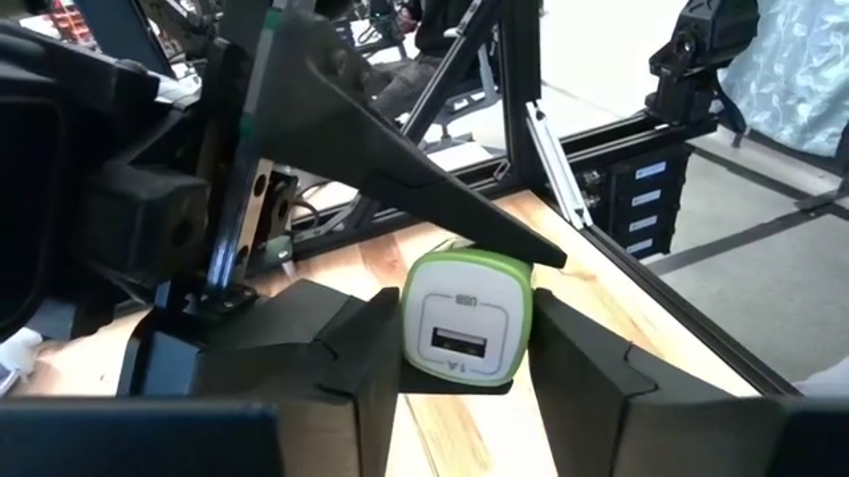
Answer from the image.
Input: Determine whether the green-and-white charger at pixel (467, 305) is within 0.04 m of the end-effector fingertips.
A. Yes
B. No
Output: A
